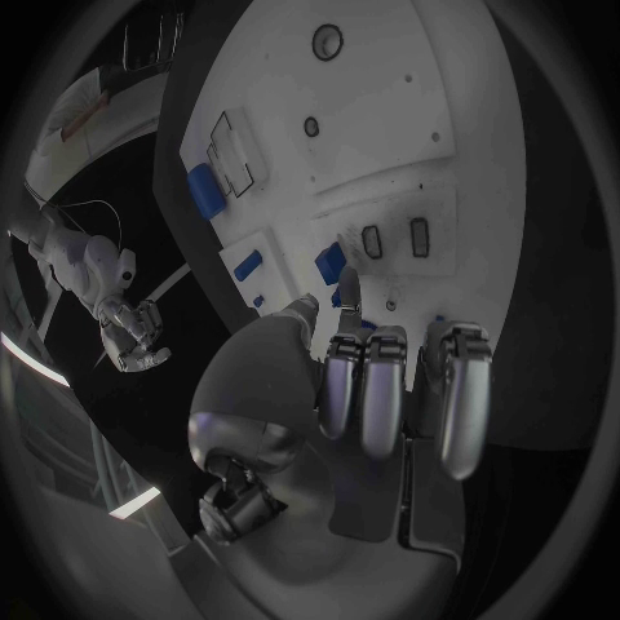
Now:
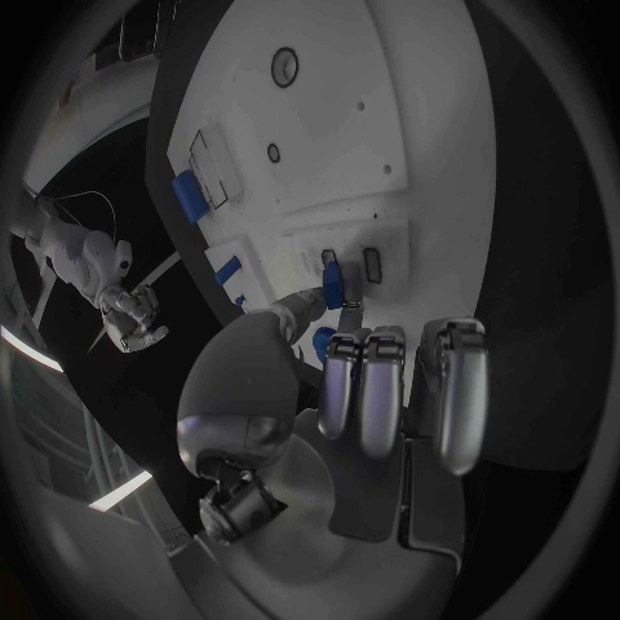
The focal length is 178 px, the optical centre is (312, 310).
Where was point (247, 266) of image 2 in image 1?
[269, 260]
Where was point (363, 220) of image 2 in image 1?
[409, 191]
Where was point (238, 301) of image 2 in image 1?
[256, 302]
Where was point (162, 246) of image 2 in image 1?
[169, 260]
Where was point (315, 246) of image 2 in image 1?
[355, 223]
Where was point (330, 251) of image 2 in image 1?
[371, 227]
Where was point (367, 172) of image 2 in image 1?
[415, 140]
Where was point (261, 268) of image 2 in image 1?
[285, 261]
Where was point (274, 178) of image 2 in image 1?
[310, 154]
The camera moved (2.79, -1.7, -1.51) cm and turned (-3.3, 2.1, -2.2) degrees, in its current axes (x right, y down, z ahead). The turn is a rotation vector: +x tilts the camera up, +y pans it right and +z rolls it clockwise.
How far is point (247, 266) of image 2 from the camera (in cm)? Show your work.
Same point in image 1: (269, 260)
Lens distortion: too large to triangulate
Estimated depth ≈ 22.3 cm
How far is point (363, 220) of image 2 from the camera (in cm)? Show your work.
Same point in image 1: (409, 191)
Lens distortion: too large to triangulate
Estimated depth ≈ 11.1 cm
